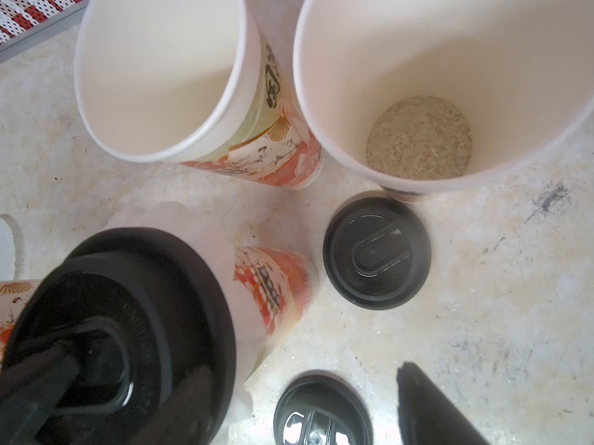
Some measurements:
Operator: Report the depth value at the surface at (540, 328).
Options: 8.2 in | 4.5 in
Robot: 8.2 in
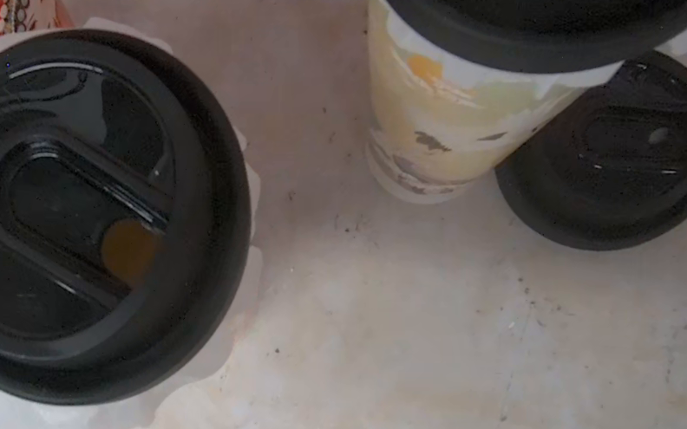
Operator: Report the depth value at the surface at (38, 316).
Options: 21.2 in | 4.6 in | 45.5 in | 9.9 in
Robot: 4.6 in
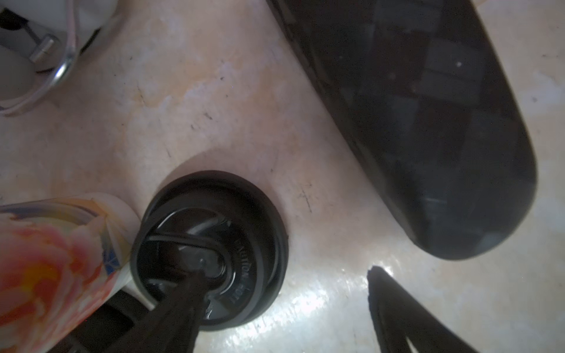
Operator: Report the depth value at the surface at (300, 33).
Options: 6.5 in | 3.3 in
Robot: 3.3 in
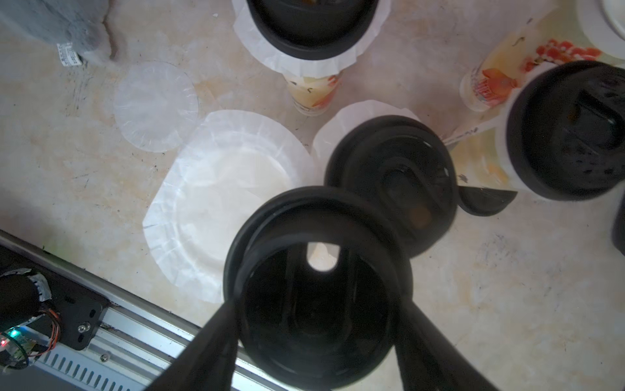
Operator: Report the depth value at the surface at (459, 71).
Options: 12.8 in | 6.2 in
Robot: 12.8 in
